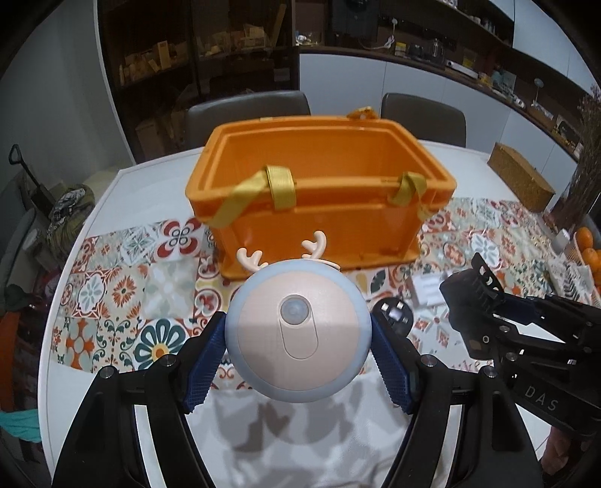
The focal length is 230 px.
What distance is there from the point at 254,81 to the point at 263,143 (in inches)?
42.53

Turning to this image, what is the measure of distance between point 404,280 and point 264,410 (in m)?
0.25

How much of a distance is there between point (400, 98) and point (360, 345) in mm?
751

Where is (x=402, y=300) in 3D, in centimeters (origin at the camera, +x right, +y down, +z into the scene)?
(14.2, 6.1, 28.6)

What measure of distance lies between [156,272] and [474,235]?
22.74 inches

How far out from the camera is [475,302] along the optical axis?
0.387 feet

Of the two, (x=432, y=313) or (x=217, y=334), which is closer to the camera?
(x=217, y=334)

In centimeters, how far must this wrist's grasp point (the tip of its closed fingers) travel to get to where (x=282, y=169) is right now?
13.0

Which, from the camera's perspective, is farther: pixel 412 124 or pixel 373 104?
pixel 373 104

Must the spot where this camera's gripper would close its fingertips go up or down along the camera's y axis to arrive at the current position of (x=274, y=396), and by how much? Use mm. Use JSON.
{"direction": "down", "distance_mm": 29}

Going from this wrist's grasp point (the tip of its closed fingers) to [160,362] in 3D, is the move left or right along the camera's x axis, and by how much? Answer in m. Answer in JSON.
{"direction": "left", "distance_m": 0.052}

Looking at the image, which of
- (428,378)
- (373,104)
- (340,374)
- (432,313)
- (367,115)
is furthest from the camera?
(373,104)

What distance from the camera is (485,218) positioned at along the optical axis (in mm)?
392

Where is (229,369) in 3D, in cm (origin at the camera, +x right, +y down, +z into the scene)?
(-7.9, 13.2, 23.6)

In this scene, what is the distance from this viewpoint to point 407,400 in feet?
0.20

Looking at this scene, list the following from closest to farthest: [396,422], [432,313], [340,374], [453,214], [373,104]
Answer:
[340,374]
[396,422]
[432,313]
[453,214]
[373,104]

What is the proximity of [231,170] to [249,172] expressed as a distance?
40 mm

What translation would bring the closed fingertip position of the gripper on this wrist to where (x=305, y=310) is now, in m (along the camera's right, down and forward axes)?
(0.003, -0.012, -0.035)

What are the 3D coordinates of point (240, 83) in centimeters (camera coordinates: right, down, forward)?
(-31.9, -96.8, 100.4)

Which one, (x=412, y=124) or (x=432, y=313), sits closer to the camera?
(x=432, y=313)

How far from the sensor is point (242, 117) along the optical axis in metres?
0.57

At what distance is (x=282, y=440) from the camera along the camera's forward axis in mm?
187

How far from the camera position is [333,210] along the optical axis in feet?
0.73

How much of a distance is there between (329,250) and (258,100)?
534mm

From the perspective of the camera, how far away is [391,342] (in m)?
0.09

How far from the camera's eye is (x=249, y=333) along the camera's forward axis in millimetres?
95

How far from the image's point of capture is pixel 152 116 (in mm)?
878
